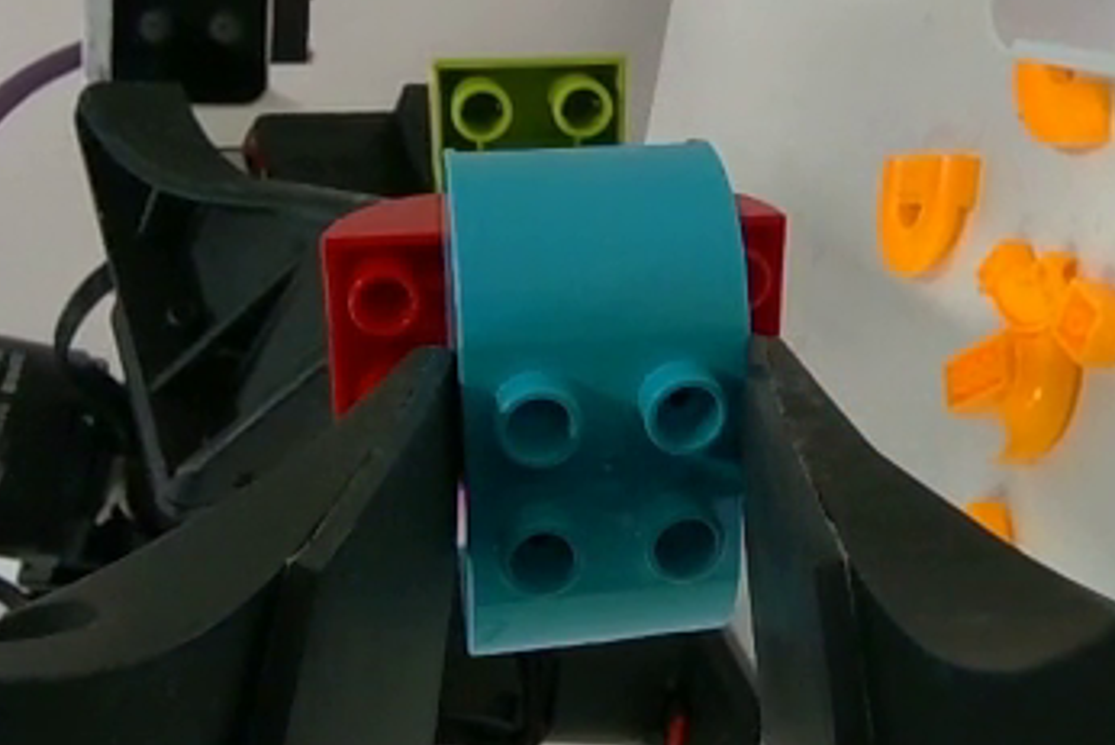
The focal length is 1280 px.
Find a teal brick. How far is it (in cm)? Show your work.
Pixel: (597, 275)
Edge pixels: (592, 149), (617, 642)
Size in pixels = √((617 - 592)² + (642 - 149)²) = 494 px
Actual size ≈ 5.7 cm
Distance = focal length × actual size / size in pixels = 1280 × 5.7 / 494 = 14.8 cm
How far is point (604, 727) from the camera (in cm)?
53.2
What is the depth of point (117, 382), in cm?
34.1
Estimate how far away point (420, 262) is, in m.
0.155
